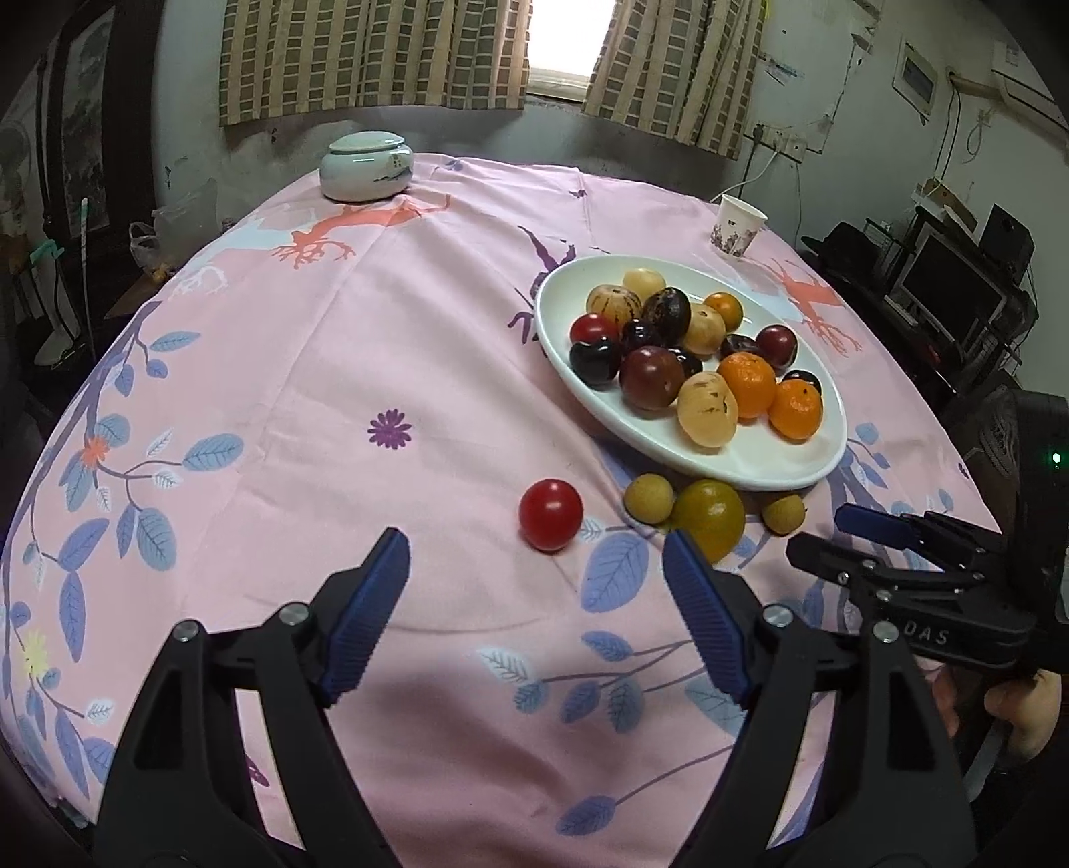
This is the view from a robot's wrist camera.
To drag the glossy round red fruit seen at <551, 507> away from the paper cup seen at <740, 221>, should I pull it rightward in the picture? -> no
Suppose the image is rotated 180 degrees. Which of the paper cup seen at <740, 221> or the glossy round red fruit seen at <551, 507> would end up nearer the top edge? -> the glossy round red fruit
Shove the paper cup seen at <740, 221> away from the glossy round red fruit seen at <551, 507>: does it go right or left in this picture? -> right
